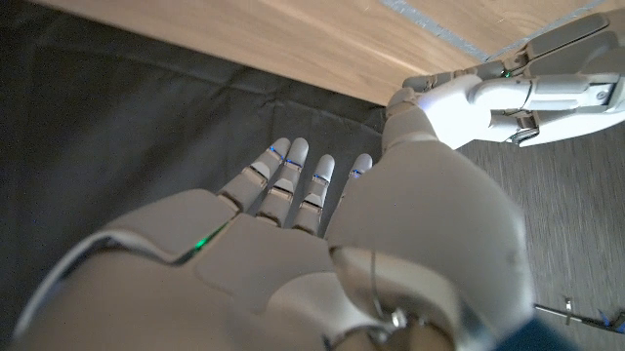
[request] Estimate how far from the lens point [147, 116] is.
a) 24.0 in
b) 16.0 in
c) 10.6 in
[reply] b)
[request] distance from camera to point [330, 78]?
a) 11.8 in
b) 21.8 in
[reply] b)
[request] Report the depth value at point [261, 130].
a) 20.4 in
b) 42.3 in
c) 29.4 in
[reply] a)
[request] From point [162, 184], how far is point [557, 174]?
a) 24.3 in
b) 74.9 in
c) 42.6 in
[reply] b)
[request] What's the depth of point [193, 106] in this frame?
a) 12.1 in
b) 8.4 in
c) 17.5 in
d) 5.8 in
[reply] c)
